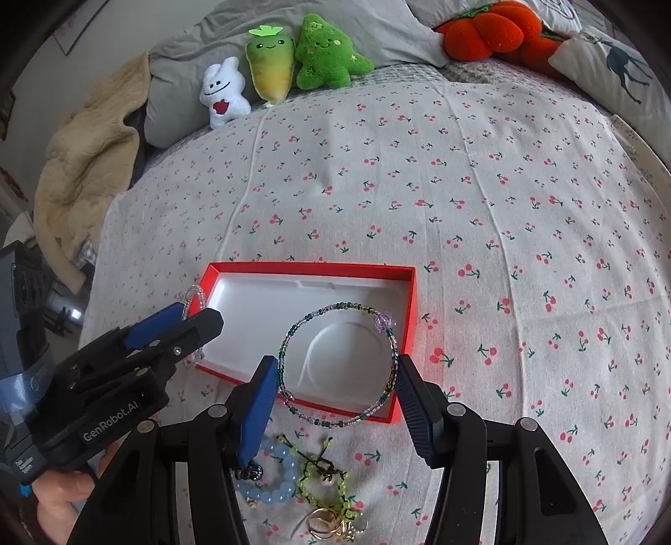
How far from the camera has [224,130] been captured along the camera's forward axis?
0.382 meters

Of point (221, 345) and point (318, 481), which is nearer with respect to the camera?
point (318, 481)

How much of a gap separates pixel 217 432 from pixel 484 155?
348 millimetres

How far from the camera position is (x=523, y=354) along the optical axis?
151mm

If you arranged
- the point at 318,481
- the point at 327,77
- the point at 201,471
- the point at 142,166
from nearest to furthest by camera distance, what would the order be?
the point at 201,471
the point at 318,481
the point at 327,77
the point at 142,166

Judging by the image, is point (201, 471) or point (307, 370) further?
point (307, 370)

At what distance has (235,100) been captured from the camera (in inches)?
17.01

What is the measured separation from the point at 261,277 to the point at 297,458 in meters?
0.147

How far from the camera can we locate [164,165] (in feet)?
1.324

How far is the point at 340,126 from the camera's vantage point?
29.6cm

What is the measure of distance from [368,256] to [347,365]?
0.106m

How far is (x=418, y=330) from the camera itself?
18.8 cm

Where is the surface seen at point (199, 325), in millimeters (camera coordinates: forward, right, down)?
(137, -82, 18)

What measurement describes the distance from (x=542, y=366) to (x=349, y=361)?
0.147 meters

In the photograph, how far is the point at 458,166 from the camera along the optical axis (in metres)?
0.248

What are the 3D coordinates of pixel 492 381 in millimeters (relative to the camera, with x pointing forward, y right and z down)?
(152, 110, 61)

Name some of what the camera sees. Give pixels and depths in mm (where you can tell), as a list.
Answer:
- beige blanket (84,167)
- yellow-green bead bracelet (323,473)
- pale blue bead bracelet (278,491)
- white insert (260,302): 202 mm

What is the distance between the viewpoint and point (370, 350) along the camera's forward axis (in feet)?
0.525
